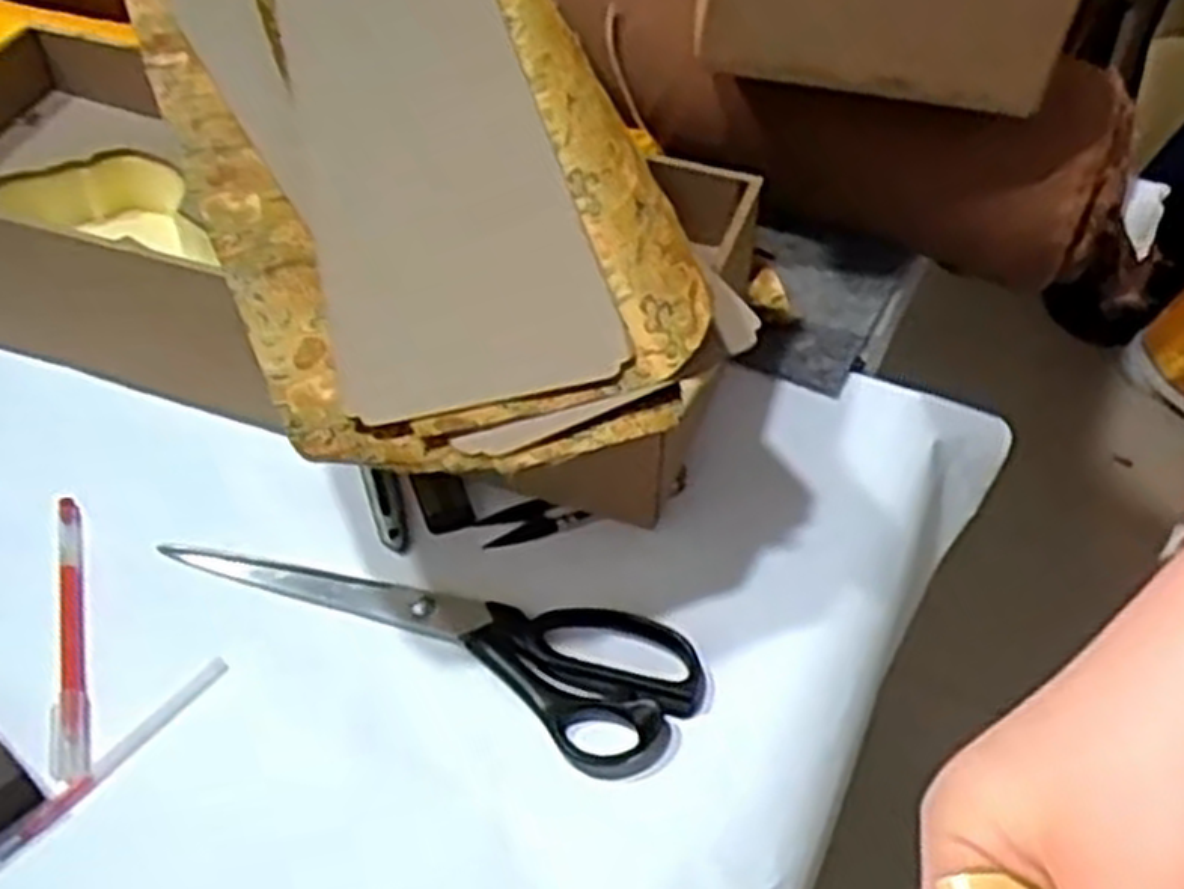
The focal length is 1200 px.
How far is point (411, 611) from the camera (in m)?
0.523
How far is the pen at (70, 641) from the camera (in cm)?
51.8
